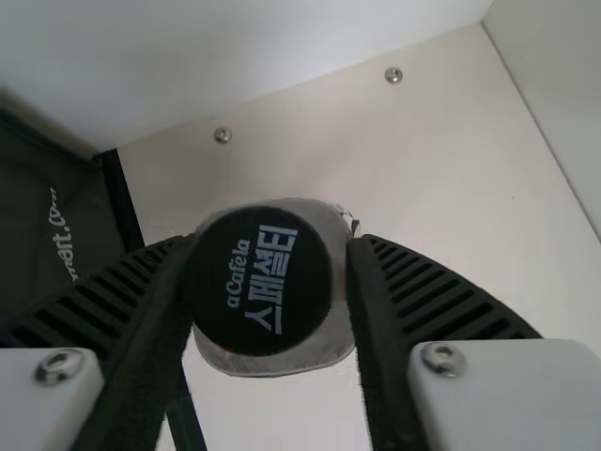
[request] How far does the camera sit from the spot at pixel 33,20 in inches? Number only.
[reply] 6.4
[request] Which is more close to camera, the spot at pixel 53,259 or the spot at pixel 250,331?
[reply] spot at pixel 250,331
[request] quick check: the spot at pixel 44,241 or the spot at pixel 248,295 closer to cam?
[reply] spot at pixel 248,295
